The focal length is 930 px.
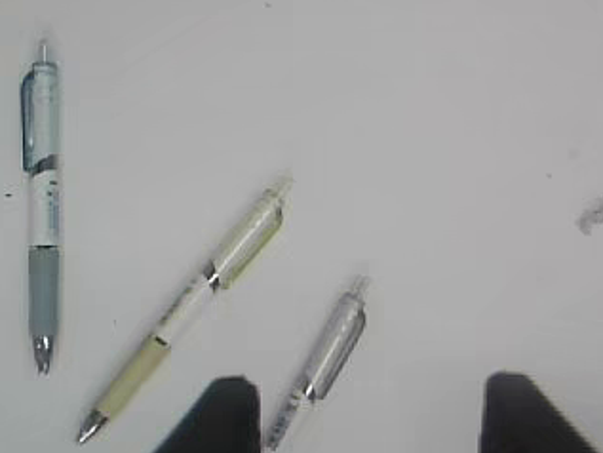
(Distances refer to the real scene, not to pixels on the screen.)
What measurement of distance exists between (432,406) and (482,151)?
0.12 metres

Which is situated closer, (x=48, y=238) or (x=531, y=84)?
(x=48, y=238)

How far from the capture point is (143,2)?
44.4cm

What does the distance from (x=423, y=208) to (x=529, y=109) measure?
0.07 metres

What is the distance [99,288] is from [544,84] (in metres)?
0.24

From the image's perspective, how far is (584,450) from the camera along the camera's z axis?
0.319 feet

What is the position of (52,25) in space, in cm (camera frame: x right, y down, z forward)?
(-11.5, -9.3, 43.8)

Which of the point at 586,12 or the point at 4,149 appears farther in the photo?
the point at 586,12

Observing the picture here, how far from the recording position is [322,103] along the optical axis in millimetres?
449

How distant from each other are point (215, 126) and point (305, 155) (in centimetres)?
4.4

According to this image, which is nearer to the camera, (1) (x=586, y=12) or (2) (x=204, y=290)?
(2) (x=204, y=290)

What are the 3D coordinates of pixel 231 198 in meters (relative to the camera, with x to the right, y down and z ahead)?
(-0.033, -0.013, 0.439)

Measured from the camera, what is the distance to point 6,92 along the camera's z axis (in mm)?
432

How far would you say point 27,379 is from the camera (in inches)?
16.50

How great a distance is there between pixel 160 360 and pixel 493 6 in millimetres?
237

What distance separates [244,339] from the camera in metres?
0.43

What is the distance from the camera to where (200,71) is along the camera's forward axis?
44.3 cm

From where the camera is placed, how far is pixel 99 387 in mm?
422

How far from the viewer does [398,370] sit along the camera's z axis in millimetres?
439

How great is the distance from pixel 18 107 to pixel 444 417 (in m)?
0.24

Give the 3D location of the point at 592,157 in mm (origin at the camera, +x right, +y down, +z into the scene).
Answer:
(146, -35, 462)
